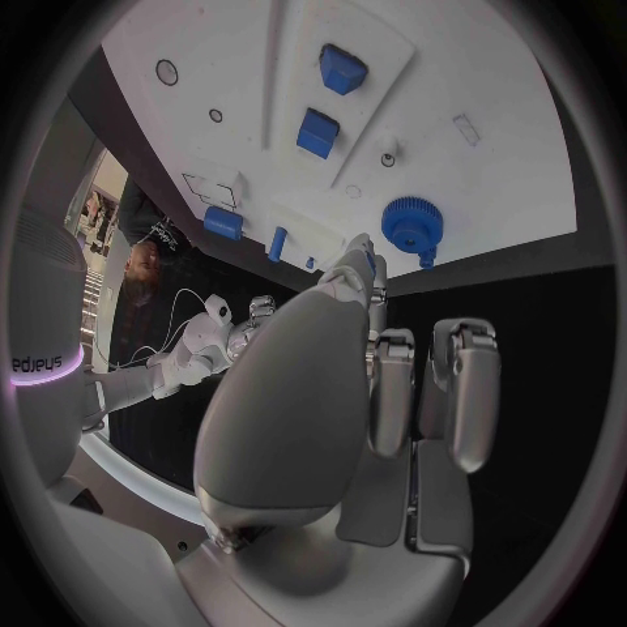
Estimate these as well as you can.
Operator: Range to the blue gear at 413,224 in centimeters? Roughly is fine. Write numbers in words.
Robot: thirteen centimetres
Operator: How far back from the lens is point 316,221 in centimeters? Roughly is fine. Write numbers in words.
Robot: twenty-one centimetres
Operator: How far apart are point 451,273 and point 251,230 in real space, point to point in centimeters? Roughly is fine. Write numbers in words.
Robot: thirty-four centimetres
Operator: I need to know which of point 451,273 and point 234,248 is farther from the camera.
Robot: point 234,248
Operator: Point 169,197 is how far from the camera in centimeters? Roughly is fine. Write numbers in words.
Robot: twenty-six centimetres
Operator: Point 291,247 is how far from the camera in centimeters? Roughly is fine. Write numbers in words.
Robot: twenty-eight centimetres
